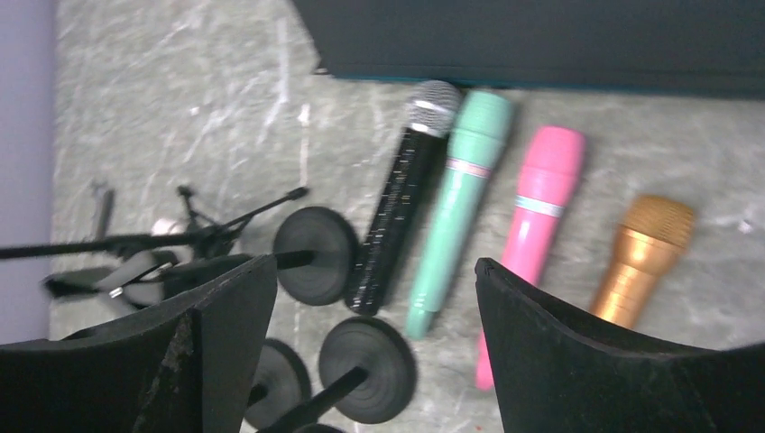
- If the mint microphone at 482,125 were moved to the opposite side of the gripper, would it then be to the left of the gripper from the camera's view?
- Yes
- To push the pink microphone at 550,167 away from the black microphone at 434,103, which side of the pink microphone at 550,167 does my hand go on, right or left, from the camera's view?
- Left
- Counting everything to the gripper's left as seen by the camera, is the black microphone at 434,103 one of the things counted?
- No
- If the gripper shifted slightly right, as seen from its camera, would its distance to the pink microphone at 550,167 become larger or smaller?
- Smaller
